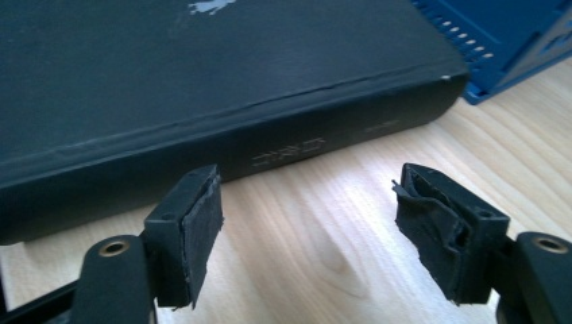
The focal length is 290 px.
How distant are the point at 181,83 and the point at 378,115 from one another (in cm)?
8.7

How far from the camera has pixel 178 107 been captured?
0.113m

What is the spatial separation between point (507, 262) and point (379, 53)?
4.03 inches

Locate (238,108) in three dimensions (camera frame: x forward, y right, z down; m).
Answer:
(0.115, -0.018, -0.021)

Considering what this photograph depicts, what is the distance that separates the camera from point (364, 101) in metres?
0.126

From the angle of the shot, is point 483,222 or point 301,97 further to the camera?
point 301,97

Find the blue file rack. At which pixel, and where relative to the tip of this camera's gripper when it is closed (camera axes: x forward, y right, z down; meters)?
[498, 34], offset (0.042, 0.104, -0.077)

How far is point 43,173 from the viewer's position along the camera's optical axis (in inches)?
3.84

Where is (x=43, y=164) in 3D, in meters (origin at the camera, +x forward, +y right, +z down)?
(0.099, -0.082, 0.000)

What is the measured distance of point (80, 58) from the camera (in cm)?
12.3

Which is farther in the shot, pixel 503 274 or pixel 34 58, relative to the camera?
pixel 34 58

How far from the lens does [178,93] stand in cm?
11.6

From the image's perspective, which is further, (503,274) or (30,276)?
(30,276)

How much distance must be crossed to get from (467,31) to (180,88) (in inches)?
6.41

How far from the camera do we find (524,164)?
157mm

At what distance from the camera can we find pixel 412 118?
0.147 m

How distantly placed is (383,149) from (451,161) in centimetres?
3.6

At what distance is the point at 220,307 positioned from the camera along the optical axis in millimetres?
114
